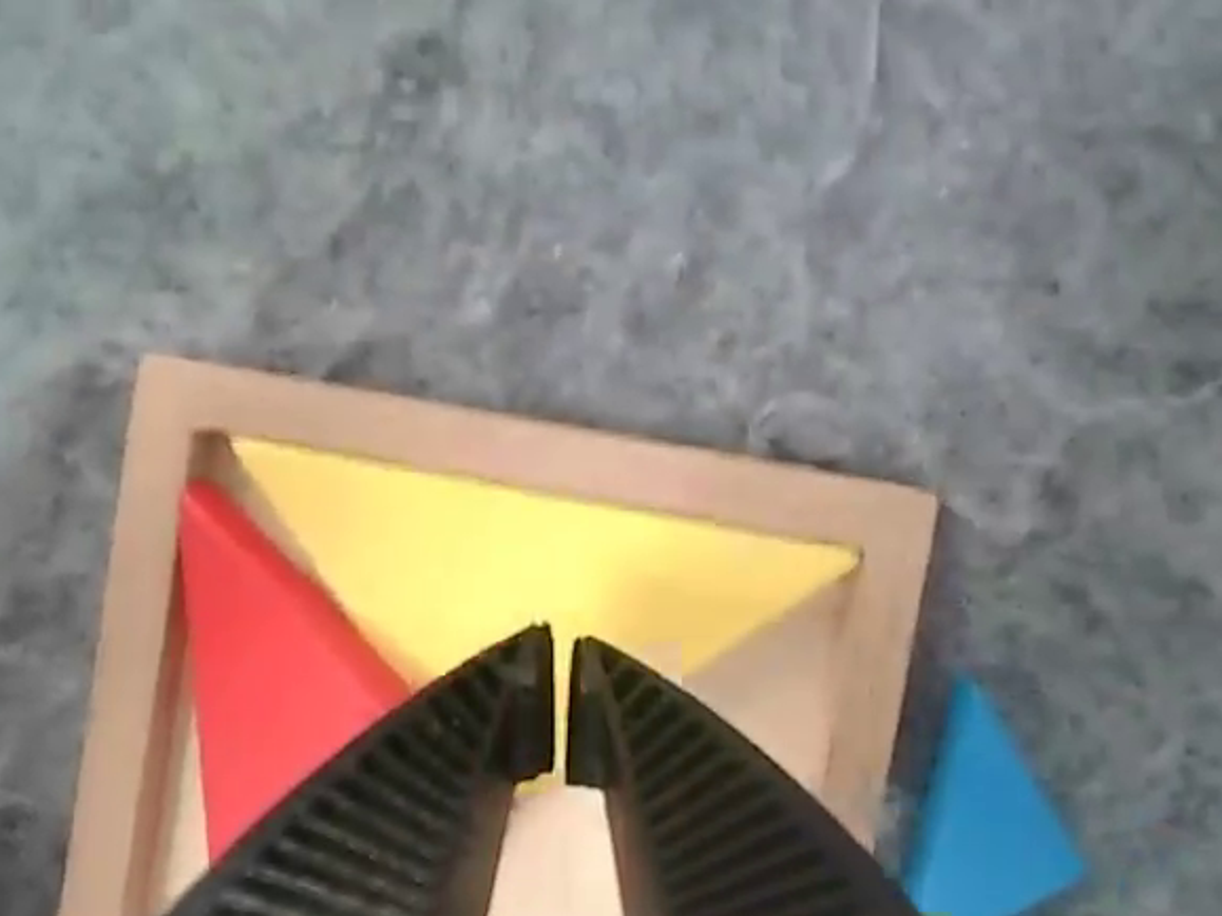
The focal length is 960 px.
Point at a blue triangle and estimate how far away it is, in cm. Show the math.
Location: (997, 853)
Edges: (914, 843), (1031, 774)
Size in the image = √((1031 - 914)² + (843 - 774)²) = 136 px
Real size ≈ 2.0 cm
Depth = focal length · real size / size in the image = 960 · 2.0 / 136 = 14.1 cm
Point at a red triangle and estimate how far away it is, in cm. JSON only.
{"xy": [288, 680], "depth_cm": 14.6}
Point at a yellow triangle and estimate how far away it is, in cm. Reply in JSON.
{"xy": [442, 564], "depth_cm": 14.6}
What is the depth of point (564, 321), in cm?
15.1
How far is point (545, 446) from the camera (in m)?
0.145
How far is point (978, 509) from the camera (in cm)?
14.9
